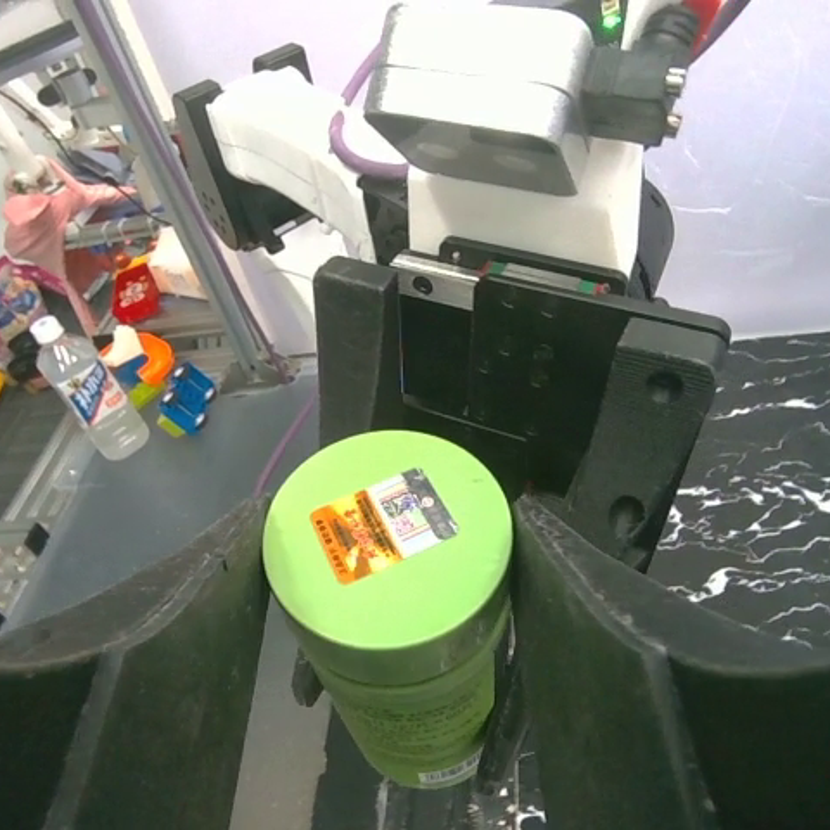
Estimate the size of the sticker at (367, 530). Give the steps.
Actual size ≈ 2.5 cm
Endpoints: (325, 550), (440, 498)
Size in pixels = √((440 − 325)² + (550 − 498)²) = 126 px
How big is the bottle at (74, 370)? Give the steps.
Actual size ≈ 19.7 cm
Endpoints: (37, 320), (134, 450)
Size in pixels = √((134 − 37)² + (450 − 320)²) = 162 px
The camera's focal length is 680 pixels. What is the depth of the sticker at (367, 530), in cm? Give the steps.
Depth = focal length × actual size ÷ size in pixels = 680 × 2.5 ÷ 126 = 13.5 cm
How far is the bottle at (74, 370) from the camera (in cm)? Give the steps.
Depth = focal length × actual size ÷ size in pixels = 680 × 19.7 ÷ 162 = 82.7 cm
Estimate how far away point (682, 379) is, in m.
0.145
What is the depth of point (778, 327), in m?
0.811
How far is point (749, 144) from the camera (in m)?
0.679
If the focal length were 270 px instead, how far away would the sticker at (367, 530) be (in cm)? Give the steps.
Depth = focal length × actual size ÷ size in pixels = 270 × 2.5 ÷ 126 = 5.4 cm
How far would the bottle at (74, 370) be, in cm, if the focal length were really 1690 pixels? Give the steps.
Depth = focal length × actual size ÷ size in pixels = 1690 × 19.7 ÷ 162 = 205.5 cm
